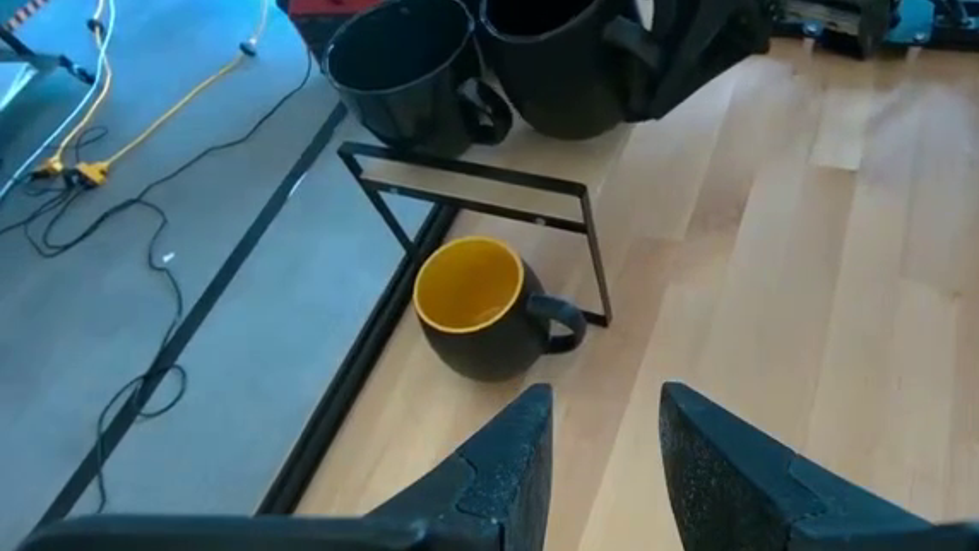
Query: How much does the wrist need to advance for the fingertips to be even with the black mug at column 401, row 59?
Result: Roughly 35.1 cm.
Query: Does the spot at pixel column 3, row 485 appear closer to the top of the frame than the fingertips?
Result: No.
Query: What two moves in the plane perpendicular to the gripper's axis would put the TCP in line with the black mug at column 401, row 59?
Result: It's 12.4 cm left and 8.9 cm up in the gripper's frame.
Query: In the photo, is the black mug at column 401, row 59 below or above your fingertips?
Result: The black mug at column 401, row 59 appears above the fingertips in the photo.
